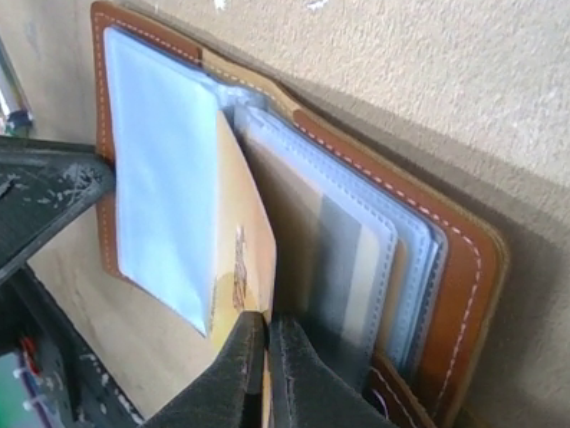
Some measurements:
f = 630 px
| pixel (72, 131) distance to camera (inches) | 11 |
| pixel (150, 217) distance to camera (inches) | 8 |
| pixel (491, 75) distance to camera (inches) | 4 |
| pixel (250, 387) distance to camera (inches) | 4 |
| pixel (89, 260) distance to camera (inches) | 12 |
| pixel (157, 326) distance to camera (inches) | 10 |
